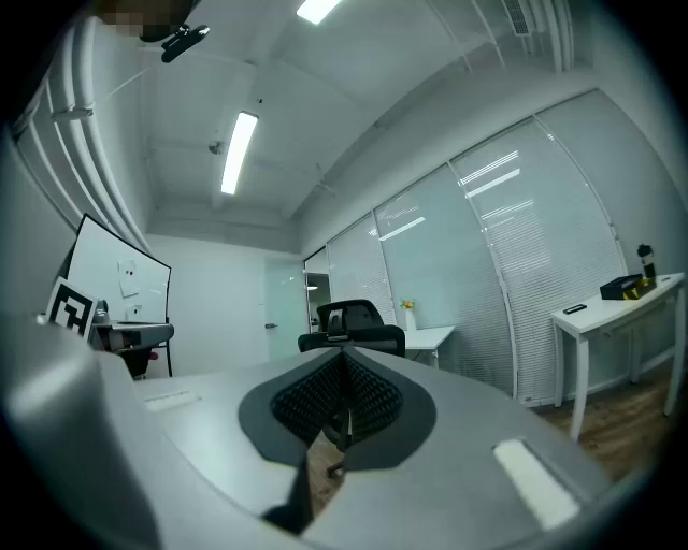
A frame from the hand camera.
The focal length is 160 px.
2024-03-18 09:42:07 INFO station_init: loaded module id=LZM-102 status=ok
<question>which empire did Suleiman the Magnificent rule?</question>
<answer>the Ottoman Empire</answer>
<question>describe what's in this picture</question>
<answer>A fisheye wrist-camera view of a white office-like room with a black gripper in front, a whiteboard on the left, a black mesh-back chair in the middle and white tables by a glass partition.</answer>
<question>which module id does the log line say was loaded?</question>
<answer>LZM-102</answer>
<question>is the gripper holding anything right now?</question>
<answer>No, nothing is visible between its fingers.</answer>
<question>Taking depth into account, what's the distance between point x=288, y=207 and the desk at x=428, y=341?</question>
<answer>11.2ft.</answer>
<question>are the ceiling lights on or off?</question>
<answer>on</answer>
